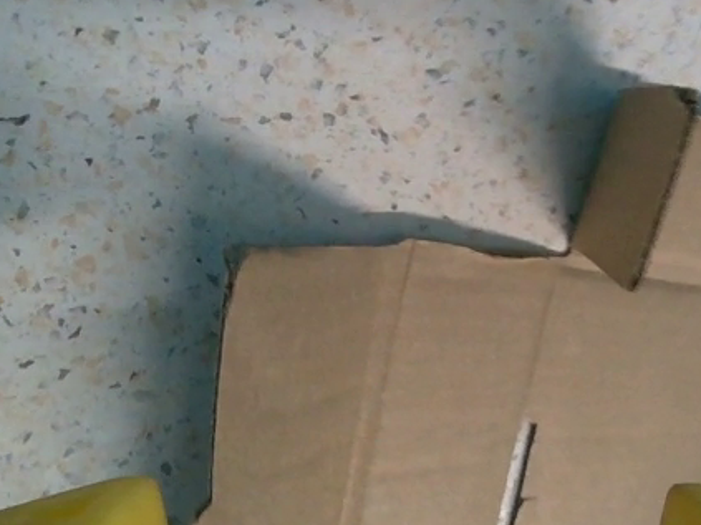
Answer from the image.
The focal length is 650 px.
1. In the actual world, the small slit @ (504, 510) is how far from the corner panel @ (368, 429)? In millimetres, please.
Approximately 59 millimetres
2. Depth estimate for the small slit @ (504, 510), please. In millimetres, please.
Approximately 193 millimetres
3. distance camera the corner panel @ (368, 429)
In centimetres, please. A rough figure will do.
Approximately 17 centimetres
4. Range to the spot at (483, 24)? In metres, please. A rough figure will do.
Approximately 0.16 metres
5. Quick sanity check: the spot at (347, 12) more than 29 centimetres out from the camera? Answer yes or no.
No
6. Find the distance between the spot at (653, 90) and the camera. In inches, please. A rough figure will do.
Approximately 6 inches
